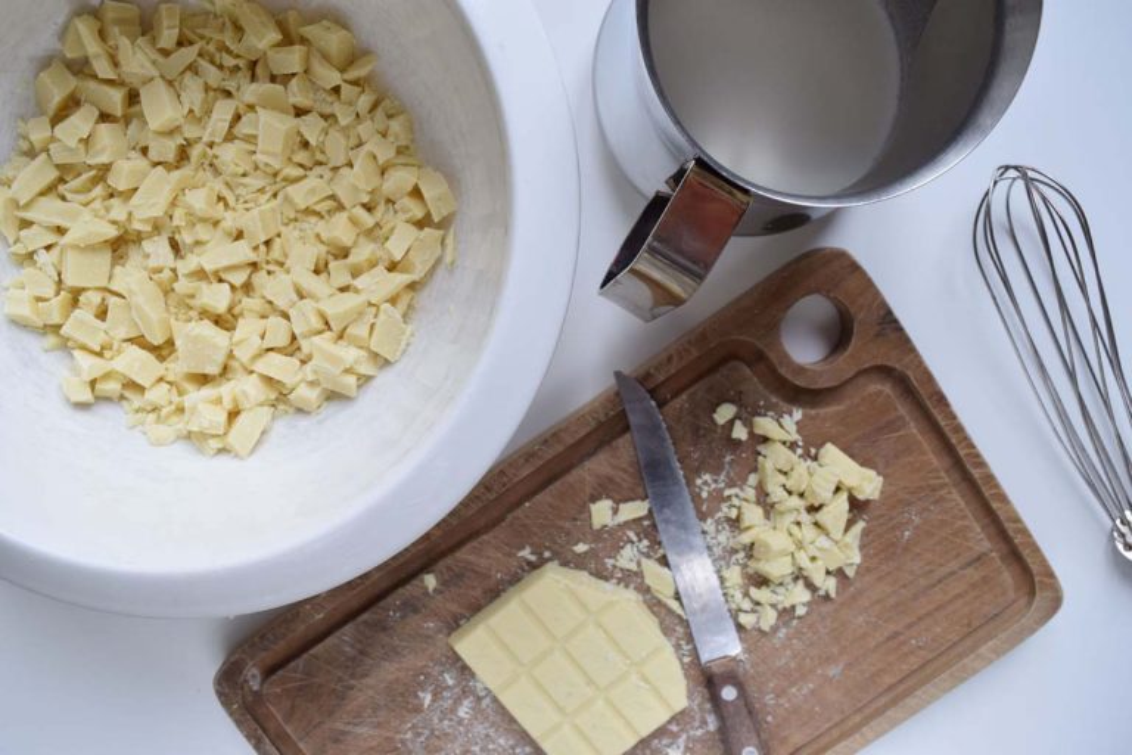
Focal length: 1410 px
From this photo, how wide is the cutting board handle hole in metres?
Approximately 0.030 m.
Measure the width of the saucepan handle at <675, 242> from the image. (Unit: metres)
Approximately 0.031 m.
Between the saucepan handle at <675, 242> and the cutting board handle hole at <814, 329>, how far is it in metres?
Approximately 0.137 m.
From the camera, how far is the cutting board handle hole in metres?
Approximately 0.609 m.
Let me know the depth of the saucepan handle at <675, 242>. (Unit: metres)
Approximately 0.494 m.
